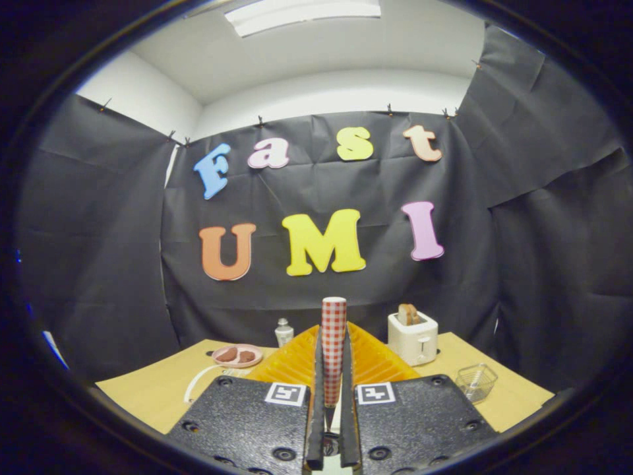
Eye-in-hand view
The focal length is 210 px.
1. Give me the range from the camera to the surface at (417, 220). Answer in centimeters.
94.7 centimeters
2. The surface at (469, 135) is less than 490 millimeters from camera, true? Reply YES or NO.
NO
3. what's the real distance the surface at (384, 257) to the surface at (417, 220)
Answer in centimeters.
26.5 centimeters
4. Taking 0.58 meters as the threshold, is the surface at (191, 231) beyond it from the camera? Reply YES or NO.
YES
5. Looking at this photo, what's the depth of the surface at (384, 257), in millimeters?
947 millimeters
